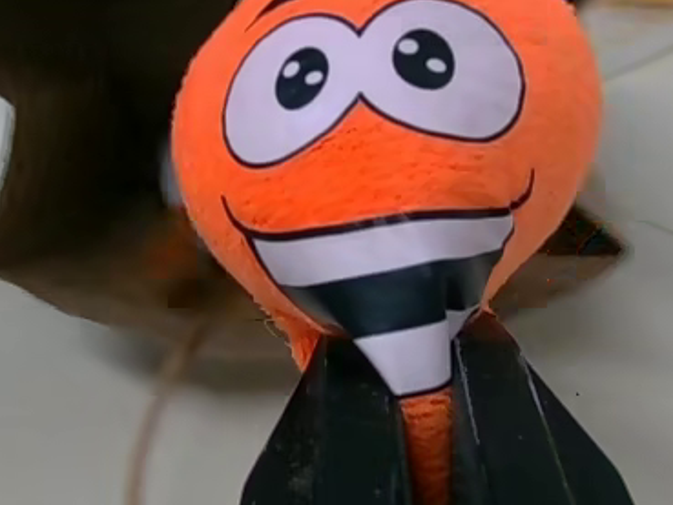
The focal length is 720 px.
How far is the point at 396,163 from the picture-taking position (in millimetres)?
79

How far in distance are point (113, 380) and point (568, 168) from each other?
0.205 meters

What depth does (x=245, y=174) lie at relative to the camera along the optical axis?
89 millimetres

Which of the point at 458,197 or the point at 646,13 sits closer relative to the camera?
the point at 458,197

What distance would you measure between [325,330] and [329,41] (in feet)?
0.118

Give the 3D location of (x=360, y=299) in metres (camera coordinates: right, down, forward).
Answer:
(0.003, 0.005, 0.076)

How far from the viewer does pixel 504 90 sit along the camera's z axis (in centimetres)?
8.7

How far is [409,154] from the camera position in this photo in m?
0.080

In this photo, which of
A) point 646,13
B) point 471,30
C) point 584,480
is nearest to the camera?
point 584,480

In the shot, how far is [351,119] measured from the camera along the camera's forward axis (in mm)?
83

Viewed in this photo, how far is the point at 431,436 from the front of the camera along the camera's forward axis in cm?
7.2

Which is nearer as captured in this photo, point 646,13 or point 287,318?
point 287,318

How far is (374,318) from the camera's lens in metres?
0.076

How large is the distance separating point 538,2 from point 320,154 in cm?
4.0

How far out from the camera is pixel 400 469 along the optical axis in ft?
0.212

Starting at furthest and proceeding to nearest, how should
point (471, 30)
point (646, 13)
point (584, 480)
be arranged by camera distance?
point (646, 13)
point (471, 30)
point (584, 480)

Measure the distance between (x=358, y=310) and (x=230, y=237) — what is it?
23 millimetres

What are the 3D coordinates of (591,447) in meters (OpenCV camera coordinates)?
(0.024, 0.018, 0.067)

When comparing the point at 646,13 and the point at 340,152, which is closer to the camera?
the point at 340,152

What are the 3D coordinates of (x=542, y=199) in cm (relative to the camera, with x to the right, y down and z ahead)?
(2.6, -0.7, 9.2)

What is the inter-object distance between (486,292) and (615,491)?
0.089 ft

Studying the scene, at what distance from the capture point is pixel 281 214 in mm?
84
